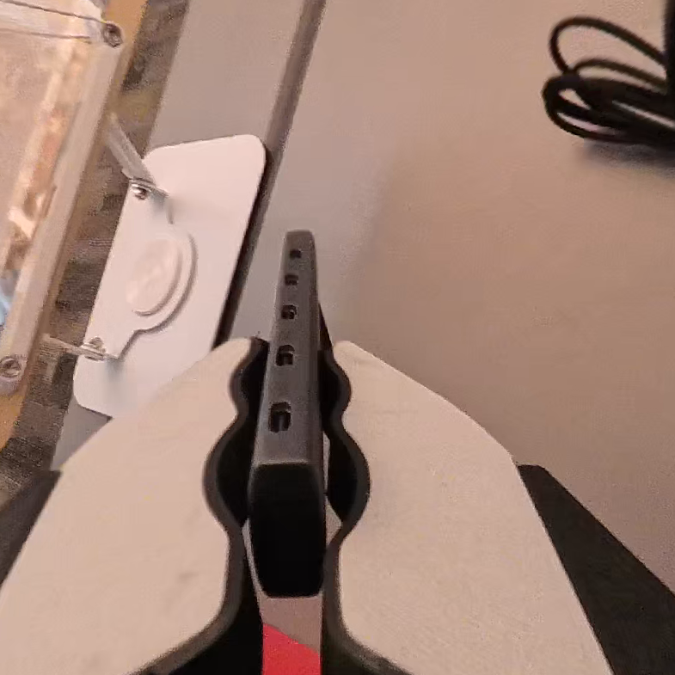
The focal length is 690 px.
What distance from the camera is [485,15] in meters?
0.41

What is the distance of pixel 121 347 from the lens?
0.54 m

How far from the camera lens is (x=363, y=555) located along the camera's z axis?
8.0 centimetres

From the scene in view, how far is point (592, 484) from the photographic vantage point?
0.980 feet

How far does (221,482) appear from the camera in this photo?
9.1cm

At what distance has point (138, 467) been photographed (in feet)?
0.30

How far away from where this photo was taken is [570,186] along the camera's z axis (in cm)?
34.9

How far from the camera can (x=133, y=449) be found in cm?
9.6
